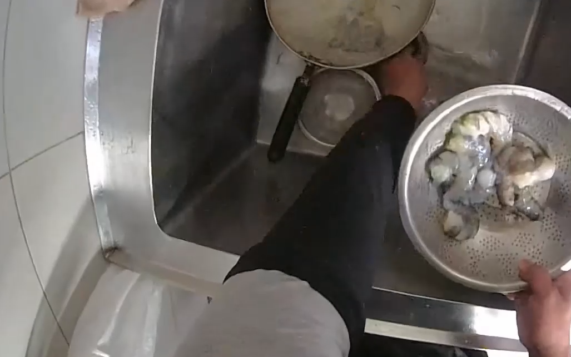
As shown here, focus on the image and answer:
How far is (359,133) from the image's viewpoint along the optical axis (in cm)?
44.5

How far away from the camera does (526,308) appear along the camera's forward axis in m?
0.290

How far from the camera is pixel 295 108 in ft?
1.957

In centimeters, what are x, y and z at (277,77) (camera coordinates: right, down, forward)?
(-2.5, -20.7, 69.3)

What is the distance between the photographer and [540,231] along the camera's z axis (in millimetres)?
319

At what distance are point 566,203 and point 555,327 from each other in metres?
0.146

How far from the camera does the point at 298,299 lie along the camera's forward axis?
7.42 inches

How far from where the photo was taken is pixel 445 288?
381mm

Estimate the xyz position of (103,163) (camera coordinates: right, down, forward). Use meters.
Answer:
(-0.245, -0.027, 0.407)

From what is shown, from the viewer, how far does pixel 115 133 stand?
0.385 metres

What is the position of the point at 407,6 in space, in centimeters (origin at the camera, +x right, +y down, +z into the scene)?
(18.2, -29.9, 50.1)

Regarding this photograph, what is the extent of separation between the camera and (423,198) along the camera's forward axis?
0.364m

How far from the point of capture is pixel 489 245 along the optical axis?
0.351m
